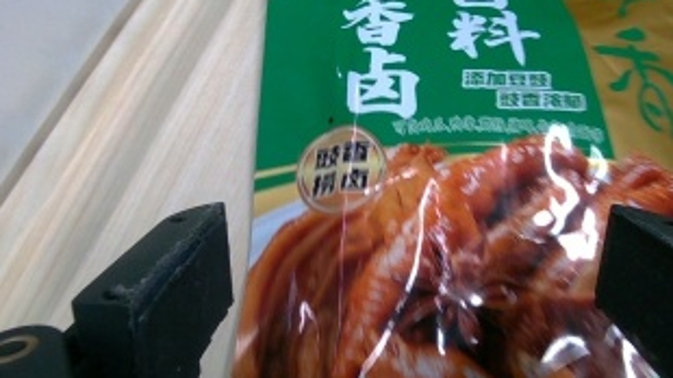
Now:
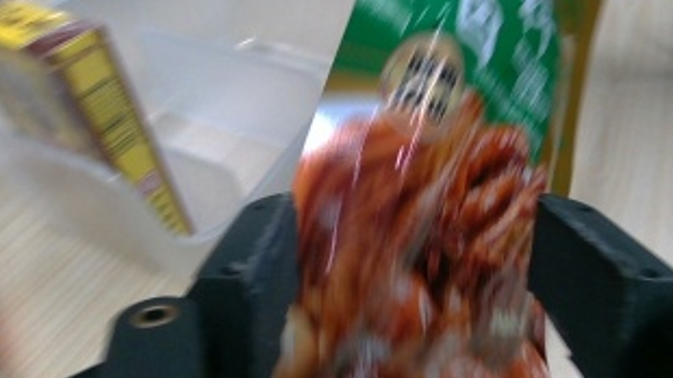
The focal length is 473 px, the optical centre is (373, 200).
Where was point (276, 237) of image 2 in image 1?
on the gripper
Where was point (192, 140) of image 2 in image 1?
out of view
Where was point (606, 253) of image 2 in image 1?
on the gripper
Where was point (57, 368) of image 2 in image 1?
out of view
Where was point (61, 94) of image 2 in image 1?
out of view
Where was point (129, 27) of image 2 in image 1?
out of view
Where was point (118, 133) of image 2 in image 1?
out of view
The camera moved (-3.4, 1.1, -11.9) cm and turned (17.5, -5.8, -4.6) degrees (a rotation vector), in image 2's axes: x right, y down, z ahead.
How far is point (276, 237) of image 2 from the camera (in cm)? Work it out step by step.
Same point in image 1: it moves with the camera, so can't triangulate
Depth by eye ≈ 8.6 cm
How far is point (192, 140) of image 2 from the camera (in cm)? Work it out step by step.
Same point in image 1: out of view, so can't triangulate
Depth by eye ≈ 31.0 cm
